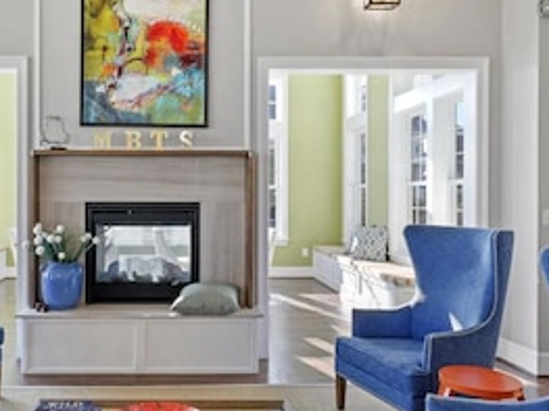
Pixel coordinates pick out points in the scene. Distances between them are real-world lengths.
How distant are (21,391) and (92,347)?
57 centimetres

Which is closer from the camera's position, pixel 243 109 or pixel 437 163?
pixel 243 109

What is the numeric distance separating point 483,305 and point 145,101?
8.29ft

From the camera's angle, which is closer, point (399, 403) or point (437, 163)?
point (399, 403)

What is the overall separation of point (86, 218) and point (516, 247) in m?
2.96

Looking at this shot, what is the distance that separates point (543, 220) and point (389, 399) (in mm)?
2039

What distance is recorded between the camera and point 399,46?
495 cm

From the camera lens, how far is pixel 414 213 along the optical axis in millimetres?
7624

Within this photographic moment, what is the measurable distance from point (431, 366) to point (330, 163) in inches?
252

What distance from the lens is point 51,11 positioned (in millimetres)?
4401

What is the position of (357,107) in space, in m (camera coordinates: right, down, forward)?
(1.02, -1.29, 8.98)

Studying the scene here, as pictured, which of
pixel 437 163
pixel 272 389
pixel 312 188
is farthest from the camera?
pixel 312 188

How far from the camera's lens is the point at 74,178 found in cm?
446

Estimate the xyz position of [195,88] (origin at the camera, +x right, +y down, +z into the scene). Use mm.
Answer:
(-578, -835, 4644)

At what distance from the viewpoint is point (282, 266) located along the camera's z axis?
926 cm

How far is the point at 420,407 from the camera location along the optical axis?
3209 mm

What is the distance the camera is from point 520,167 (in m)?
4.92

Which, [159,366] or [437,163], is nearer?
[159,366]

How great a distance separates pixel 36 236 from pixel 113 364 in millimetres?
1002

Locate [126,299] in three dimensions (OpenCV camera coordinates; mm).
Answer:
(-1078, 683, 4635)

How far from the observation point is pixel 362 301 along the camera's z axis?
284 inches

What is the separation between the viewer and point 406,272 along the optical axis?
6.62 metres

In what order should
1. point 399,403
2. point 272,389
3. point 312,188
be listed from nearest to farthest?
point 399,403, point 272,389, point 312,188
